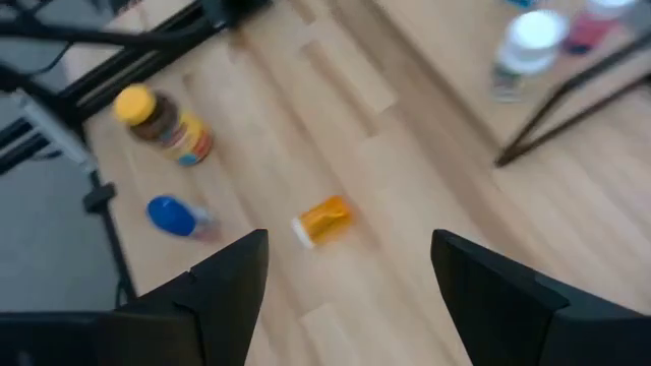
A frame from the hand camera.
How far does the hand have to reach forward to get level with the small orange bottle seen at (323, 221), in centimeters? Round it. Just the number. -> 27
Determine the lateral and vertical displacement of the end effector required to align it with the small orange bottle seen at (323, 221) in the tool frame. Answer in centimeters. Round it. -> left: 1 and down: 13
